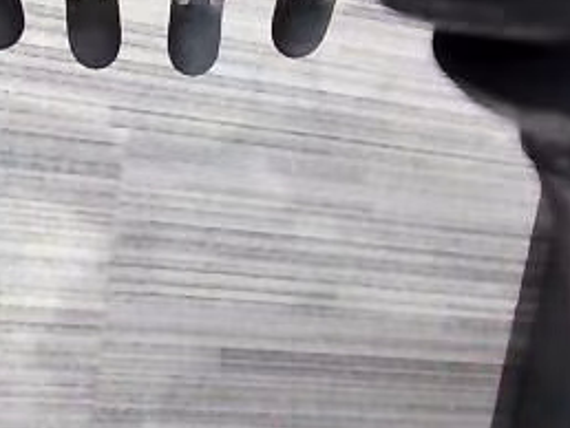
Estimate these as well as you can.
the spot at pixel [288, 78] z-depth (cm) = 62
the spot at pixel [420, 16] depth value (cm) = 8
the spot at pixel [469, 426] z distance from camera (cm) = 76
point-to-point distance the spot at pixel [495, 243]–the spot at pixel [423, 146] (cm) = 14
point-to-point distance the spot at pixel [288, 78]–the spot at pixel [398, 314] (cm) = 26
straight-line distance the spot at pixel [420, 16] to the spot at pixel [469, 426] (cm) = 75
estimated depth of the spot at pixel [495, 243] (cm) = 74
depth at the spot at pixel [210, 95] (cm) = 59
